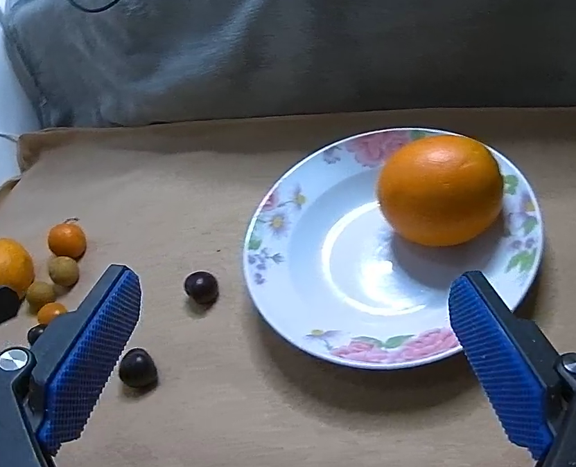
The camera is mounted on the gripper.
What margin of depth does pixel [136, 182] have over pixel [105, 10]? ~8.9 centimetres.
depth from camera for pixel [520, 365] ~7.5 centimetres.
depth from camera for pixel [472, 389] ~19.7 centimetres.
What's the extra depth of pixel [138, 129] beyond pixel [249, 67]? ~12.2 centimetres.
